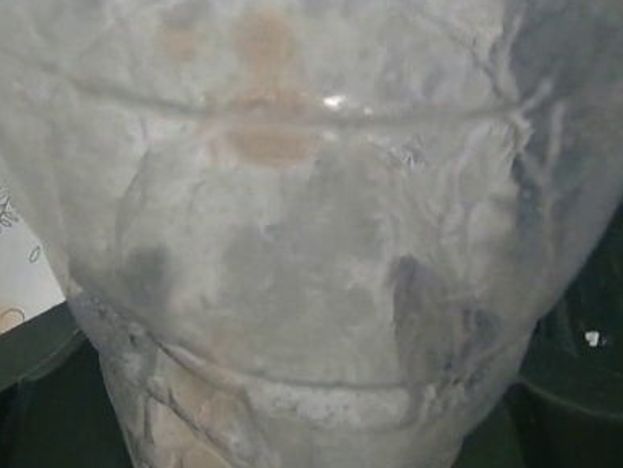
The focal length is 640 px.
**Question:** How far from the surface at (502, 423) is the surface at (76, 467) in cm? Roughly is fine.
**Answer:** That's roughly 6 cm.

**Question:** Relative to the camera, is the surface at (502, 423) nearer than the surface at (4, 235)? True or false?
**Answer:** true

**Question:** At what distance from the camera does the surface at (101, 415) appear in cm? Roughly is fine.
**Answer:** 10 cm.

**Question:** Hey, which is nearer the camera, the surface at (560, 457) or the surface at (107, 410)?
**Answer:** Going with the surface at (560, 457).

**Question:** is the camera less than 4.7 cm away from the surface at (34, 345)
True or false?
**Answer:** false

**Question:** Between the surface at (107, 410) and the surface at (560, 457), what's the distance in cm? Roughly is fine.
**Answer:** Best guess: 7 cm.

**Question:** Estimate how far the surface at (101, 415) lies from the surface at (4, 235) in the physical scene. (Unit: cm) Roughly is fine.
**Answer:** approx 15 cm

